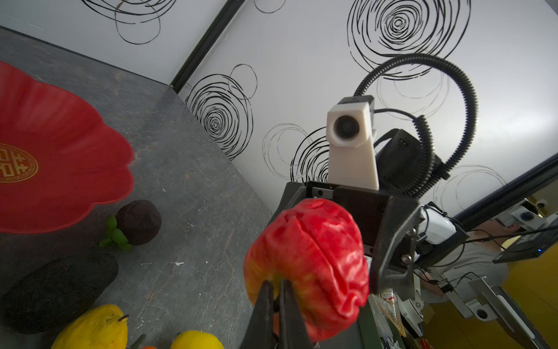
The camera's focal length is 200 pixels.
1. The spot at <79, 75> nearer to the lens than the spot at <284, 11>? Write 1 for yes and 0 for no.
1
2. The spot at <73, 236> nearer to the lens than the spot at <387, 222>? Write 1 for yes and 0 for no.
0
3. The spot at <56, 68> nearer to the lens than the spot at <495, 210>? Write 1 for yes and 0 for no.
1
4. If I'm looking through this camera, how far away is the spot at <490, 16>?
approximately 539 mm
